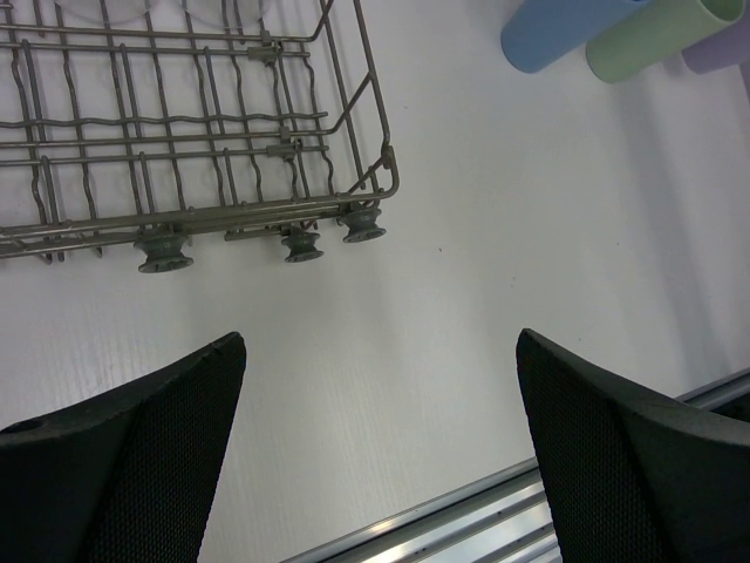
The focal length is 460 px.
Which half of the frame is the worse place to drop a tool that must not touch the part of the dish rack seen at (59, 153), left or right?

left

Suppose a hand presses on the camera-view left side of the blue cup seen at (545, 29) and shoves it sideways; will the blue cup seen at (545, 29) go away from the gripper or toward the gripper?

away from the gripper

